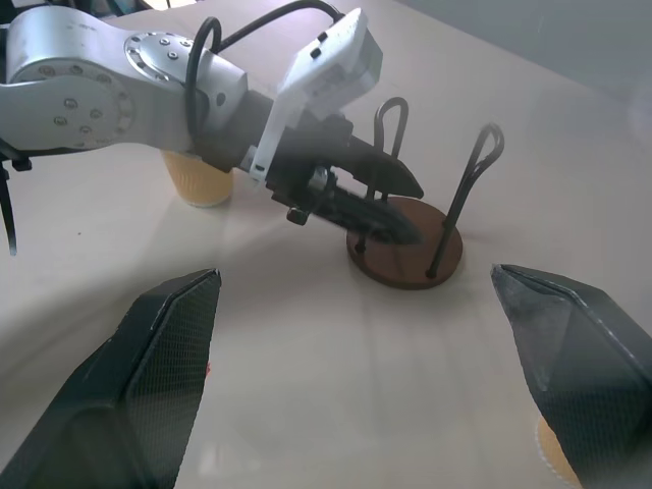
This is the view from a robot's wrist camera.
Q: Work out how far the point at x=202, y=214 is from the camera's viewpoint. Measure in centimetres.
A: 38.4 cm
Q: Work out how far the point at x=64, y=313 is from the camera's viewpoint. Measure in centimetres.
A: 30.8 cm
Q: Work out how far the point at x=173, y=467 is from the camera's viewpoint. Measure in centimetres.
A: 7.1 cm
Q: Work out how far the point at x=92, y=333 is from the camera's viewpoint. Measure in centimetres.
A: 30.0 cm
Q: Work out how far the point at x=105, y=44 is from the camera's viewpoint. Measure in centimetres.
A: 21.0 cm
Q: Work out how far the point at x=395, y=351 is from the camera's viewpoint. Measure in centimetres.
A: 30.4 cm
